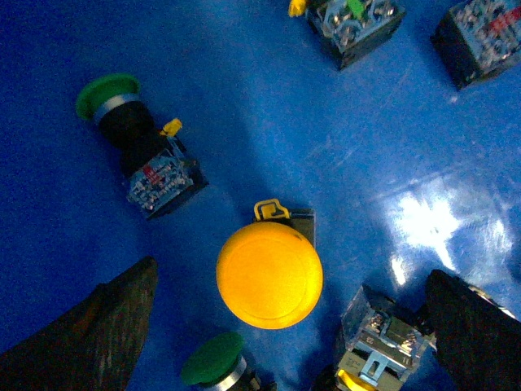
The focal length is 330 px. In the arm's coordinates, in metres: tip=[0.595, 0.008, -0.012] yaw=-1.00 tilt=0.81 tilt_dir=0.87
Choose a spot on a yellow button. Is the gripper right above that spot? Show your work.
Yellow button: at (269, 274)
Where the gripper would land: (291, 269)
Gap right in the picture ≈ -0.007 m
Gap up in the picture ≈ -0.002 m
Picture right, in the arm's axes = (cos(yaw), sin(yaw)) = (cos(-1.00), sin(-1.00)) = (0.540, -0.841)
Picture up, in the arm's axes = (-sin(yaw), cos(yaw)) = (0.841, 0.540)
Move = gap right × picture right + gap up × picture up = -0.007 × (0.540, -0.841) + (-0.002) × (0.841, 0.540) = (-0.005, 0.005) m
New position = tip + move = (0.595, 0.008) + (-0.005, 0.005) = (0.590, 0.013) m
Distance to move = √((-0.005)² + 0.005²) = 0.007 m
Lined up (within 0.02 m)? 0.007 < 0.02, so yes
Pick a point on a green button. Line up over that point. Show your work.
Green button: at (213, 357)
Where the gripper would land: (291, 269)
Gap right in the picture ≈ -0.055 m
Gap up in the picture ≈ -0.043 m
Picture right, in the arm's axes = (cos(yaw), sin(yaw)) = (cos(-1.00), sin(-1.00)) = (0.540, -0.841)
Picture up, in the arm's axes = (-sin(yaw), cos(yaw)) = (0.841, 0.540)
Move = gap right × picture right + gap up × picture up = -0.055 × (0.540, -0.841) + (-0.043) × (0.841, 0.540) = (-0.066, 0.023) m
New position = tip + move = (0.595, 0.008) + (-0.066, 0.023) = (0.529, 0.031) m
Distance to move = √((-0.066)² + 0.023²) = 0.070 m
Lined up already (within 0.02 m)? 0.070 ≥ 0.02, so no
